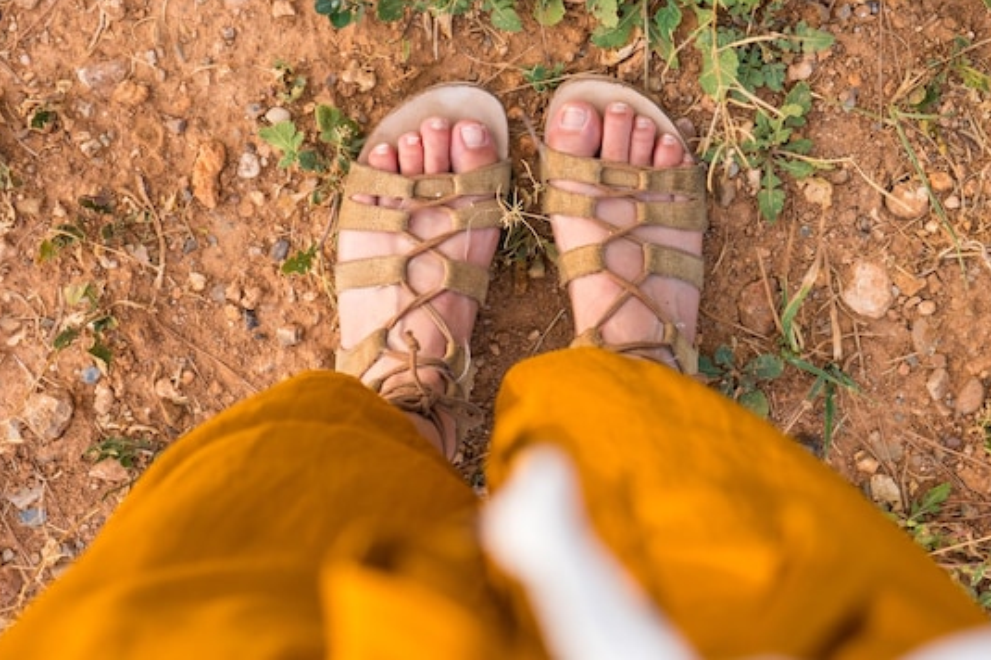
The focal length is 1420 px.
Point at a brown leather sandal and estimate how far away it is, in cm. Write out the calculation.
Location: (391, 269)
Edges: (410, 410), (439, 88)
Apparent size = √((439 − 410)² + (410 − 88)²) = 323 px
True size ≈ 20.0 cm
Depth = focal length × true size ÷ apparent size = 1420 × 20.0 ÷ 323 = 87.9 cm
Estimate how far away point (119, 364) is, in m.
0.881
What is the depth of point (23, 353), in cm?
88.3
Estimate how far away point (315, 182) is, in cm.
88.5
